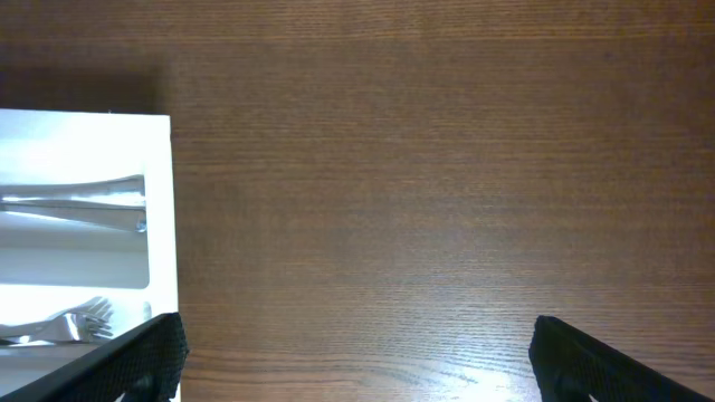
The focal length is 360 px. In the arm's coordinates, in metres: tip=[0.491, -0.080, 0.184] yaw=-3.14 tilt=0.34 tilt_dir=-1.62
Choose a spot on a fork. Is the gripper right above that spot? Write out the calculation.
Fork: pixel (73, 327)
Where the gripper would land: (350, 221)
Offset right in the picture ≈ -0.222 m
Offset up in the picture ≈ -0.087 m
Picture right, in the arm's axes = (cos(yaw), sin(yaw)) = (cos(-3.14), sin(-3.14)) = (-1.000, -0.002)
Picture up, in the arm's axes = (-sin(yaw), cos(yaw)) = (0.002, -1.000)
Move = offset right × picture right + offset up × picture up = -0.222 × (-1.000, -0.002) + (-0.087) × (0.002, -1.000) = (0.222, 0.087) m
Target = tip + move = (0.491, -0.080) + (0.222, 0.087) = (0.713, 0.007) m
Length of the move = √(0.222² + 0.087²) = 0.238 m
Lined up (within 0.02 m)? 0.238 ≥ 0.02, so no
